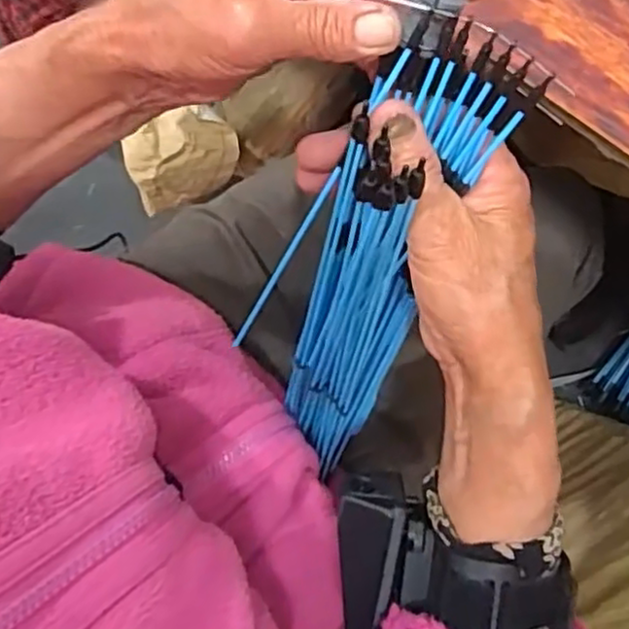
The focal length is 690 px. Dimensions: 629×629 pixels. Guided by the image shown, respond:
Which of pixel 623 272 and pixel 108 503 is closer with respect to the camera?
pixel 108 503

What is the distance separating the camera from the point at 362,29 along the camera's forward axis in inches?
10.11

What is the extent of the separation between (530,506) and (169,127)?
28.04 inches

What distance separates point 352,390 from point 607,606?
288 mm

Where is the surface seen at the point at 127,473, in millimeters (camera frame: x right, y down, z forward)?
(-62, 53, 272)

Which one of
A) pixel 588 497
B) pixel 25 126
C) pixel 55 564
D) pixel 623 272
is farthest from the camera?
pixel 623 272

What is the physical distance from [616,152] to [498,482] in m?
0.18

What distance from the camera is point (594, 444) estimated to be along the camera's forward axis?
849 millimetres

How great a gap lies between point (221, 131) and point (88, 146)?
589 mm

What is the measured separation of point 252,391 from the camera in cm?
42.6

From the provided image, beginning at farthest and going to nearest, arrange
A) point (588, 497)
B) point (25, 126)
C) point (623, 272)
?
point (623, 272) > point (588, 497) > point (25, 126)

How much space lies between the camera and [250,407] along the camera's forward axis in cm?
42.1

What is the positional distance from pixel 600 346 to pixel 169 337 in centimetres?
76.1

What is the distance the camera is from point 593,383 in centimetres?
100.7

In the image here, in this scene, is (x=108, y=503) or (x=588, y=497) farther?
(x=588, y=497)

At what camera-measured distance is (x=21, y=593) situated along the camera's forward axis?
0.736ft

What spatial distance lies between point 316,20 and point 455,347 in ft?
0.46

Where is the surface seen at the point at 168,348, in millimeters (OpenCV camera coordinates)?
(-78, 15, 420)

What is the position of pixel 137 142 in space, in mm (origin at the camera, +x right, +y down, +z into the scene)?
(-207, -217, 871)

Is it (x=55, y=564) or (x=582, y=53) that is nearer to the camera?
(x=55, y=564)

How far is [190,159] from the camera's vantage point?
35.25 inches

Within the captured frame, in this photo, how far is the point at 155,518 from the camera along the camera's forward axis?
0.27 metres

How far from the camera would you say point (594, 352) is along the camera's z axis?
3.267 feet
